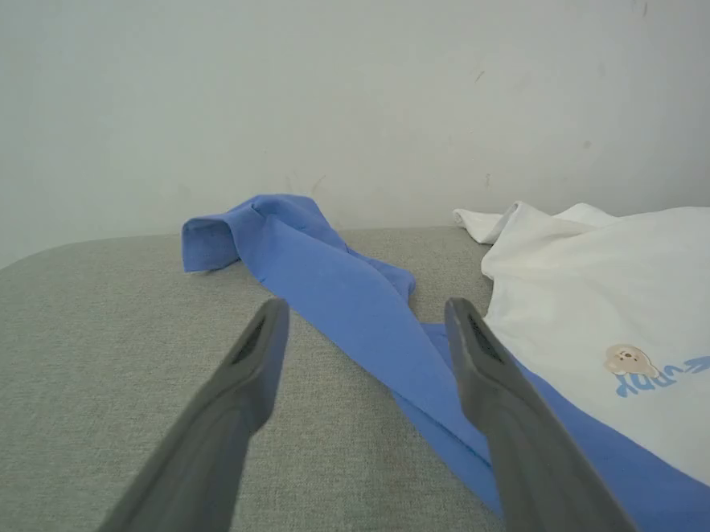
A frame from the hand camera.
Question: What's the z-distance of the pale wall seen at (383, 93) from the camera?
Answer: 18.4in

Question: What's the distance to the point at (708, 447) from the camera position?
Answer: 6.6in

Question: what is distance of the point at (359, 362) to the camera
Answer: 8.4in

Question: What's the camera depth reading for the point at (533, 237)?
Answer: 12.0in

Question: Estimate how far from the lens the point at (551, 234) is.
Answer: 12.3in

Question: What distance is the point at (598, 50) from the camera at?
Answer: 17.0in

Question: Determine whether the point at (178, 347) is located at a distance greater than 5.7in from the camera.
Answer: yes

